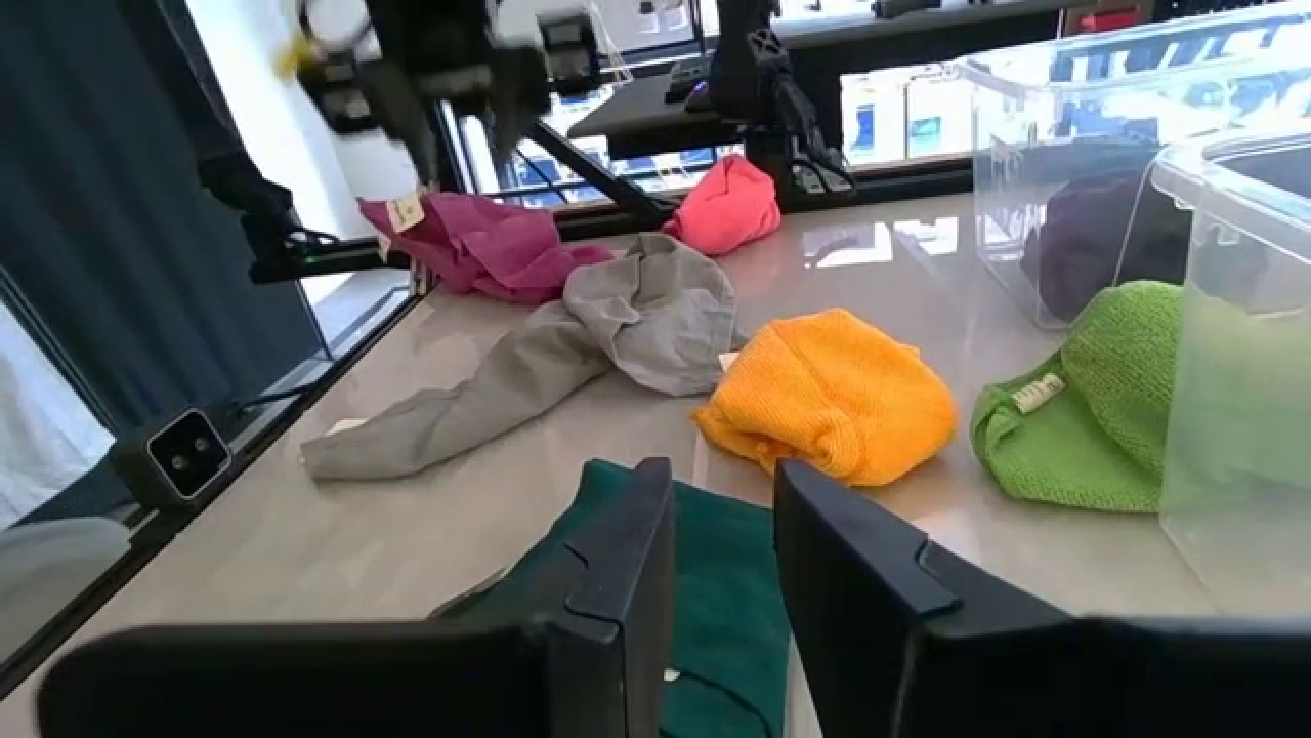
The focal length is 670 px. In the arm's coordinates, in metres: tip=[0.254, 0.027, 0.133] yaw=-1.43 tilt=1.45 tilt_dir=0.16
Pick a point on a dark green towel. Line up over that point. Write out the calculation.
Dark green towel: at (707, 575)
Where the gripper would land: below the picture
Error right in the picture: about -0.010 m
Error up in the picture: about 0.108 m
Picture right, in the arm's axes = (cos(yaw), sin(yaw)) = (cos(-1.43), sin(-1.43)) = (0.140, -0.990)
Picture up, in the arm's axes = (-sin(yaw), cos(yaw)) = (0.990, 0.140)
Move = error right * picture right + error up * picture up = -0.010 * (0.140, -0.990) + 0.108 * (0.990, 0.140) = (0.106, 0.025) m
New position = tip + move = (0.254, 0.027) + (0.106, 0.025) = (0.360, 0.052) m
Distance to move = sqrt(0.106^2 + 0.025^2) = 0.109 m
Lined up before the move (within 0.02 m)? 0.109 >= 0.02, so no
